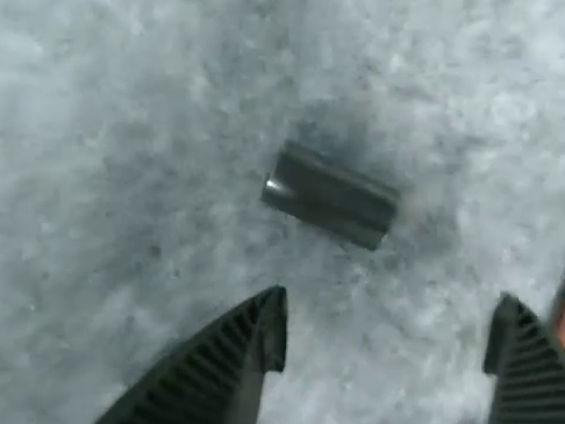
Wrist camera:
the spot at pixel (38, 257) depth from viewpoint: 145 mm.
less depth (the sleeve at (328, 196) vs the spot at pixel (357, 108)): The sleeve at (328, 196).
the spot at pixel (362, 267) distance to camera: 149 mm.
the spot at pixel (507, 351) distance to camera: 101 mm.
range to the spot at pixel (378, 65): 160 mm.
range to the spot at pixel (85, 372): 141 mm.
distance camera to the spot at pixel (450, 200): 154 mm.
